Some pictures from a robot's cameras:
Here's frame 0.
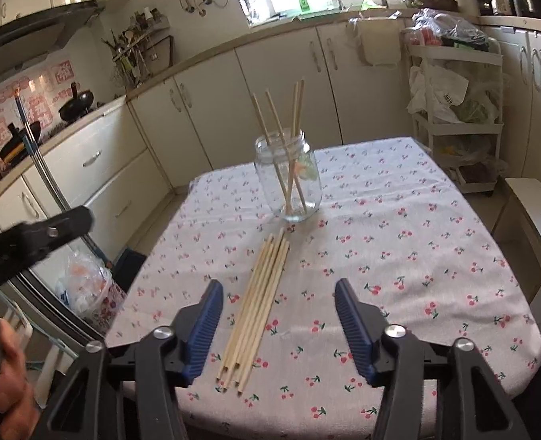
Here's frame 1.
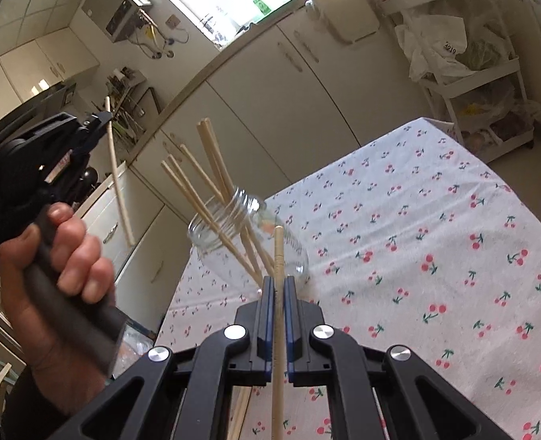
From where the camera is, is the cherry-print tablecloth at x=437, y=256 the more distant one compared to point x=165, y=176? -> nope
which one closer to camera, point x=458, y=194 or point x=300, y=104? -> point x=458, y=194
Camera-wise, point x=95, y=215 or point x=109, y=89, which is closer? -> point x=95, y=215
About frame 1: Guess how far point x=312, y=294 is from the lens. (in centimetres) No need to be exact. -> 23 centimeters
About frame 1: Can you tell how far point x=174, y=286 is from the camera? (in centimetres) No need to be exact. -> 130 centimeters
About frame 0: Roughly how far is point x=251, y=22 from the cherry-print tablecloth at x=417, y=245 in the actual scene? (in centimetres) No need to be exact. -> 165 centimeters
